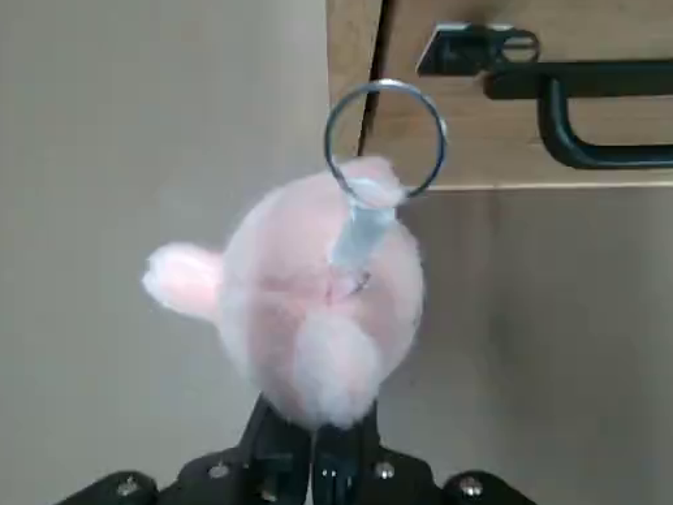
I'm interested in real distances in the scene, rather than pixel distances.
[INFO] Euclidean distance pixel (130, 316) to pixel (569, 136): 14.6 inches
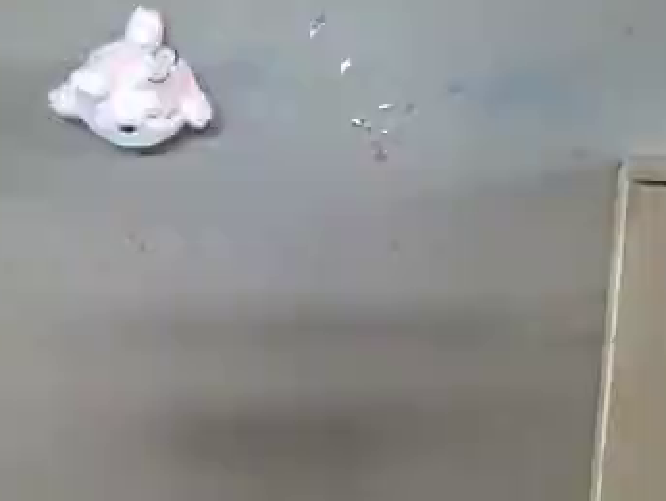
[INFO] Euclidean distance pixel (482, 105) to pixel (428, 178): 2.5 inches
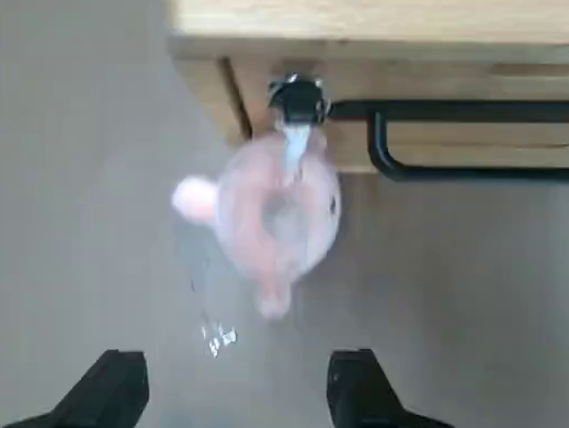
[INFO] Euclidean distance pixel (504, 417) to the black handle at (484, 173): 14.5 inches
